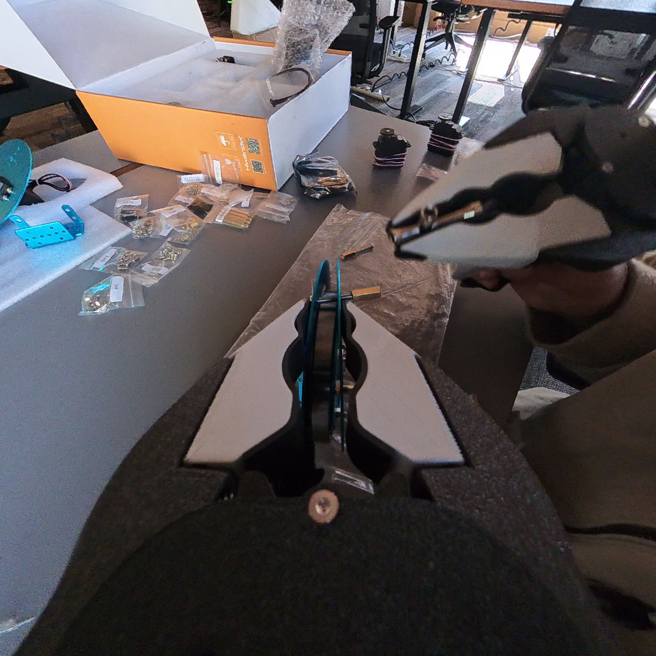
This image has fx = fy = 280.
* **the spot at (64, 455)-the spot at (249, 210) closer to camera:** the spot at (64, 455)
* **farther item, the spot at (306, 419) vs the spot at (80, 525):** the spot at (80, 525)
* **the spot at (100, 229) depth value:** 33.4 centimetres
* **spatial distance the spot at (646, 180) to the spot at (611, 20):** 206.1 centimetres
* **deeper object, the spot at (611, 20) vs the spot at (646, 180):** the spot at (611, 20)
